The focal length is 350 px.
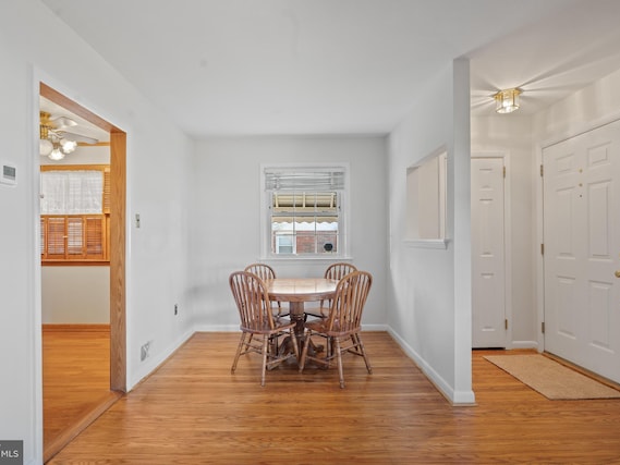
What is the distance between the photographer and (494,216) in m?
3.87

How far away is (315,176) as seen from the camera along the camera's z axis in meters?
4.71

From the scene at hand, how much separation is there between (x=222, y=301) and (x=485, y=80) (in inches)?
146

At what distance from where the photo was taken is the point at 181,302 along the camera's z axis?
13.2ft

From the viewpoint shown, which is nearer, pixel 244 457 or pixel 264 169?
pixel 244 457

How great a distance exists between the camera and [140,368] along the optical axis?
2.95 metres

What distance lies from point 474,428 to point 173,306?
9.68ft

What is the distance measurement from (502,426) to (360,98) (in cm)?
279

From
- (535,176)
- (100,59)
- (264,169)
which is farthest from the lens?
(264,169)

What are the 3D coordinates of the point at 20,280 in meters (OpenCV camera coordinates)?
(-1.41, 0.23, 1.67)

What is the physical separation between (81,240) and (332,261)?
3284 mm

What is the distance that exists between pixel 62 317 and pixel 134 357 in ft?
7.88

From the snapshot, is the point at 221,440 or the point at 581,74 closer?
the point at 221,440

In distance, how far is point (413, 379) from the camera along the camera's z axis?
305cm

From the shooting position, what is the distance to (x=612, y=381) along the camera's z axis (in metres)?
3.00

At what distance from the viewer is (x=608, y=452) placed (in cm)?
207

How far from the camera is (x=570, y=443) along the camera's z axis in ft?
7.07

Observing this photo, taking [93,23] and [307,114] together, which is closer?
[93,23]

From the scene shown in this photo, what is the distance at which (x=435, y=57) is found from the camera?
2.57m

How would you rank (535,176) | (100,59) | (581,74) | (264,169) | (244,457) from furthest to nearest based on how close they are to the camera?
(264,169) → (535,176) → (581,74) → (100,59) → (244,457)

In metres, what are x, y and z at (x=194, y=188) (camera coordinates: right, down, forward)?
(-1.49, -0.56, 4.52)

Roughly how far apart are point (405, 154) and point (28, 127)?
3191mm

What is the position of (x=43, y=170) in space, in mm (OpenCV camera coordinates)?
(-3515, -818, 4529)
